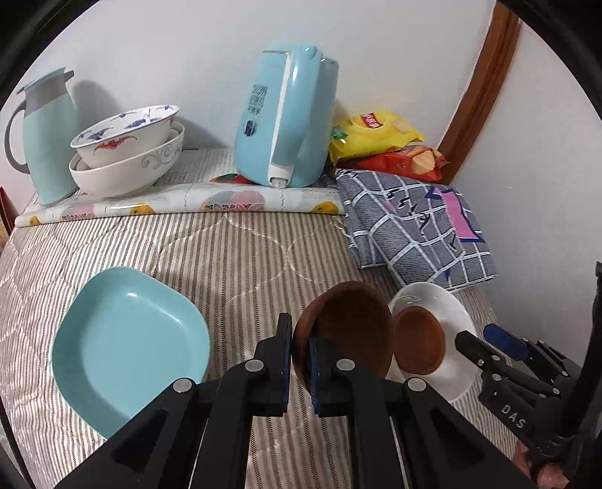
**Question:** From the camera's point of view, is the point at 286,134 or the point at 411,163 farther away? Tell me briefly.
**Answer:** Looks like the point at 411,163.

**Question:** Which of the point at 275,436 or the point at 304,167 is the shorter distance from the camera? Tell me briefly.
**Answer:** The point at 275,436 sits closer.

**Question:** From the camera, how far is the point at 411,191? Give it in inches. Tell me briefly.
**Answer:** Maybe 11.5 inches.

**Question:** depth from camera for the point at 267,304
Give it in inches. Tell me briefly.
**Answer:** Approximately 8.8 inches.

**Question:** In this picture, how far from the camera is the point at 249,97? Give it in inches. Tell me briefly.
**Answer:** I'd say 9.8 inches.

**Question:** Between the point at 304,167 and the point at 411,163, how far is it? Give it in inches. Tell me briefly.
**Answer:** About 6.8 inches apart.

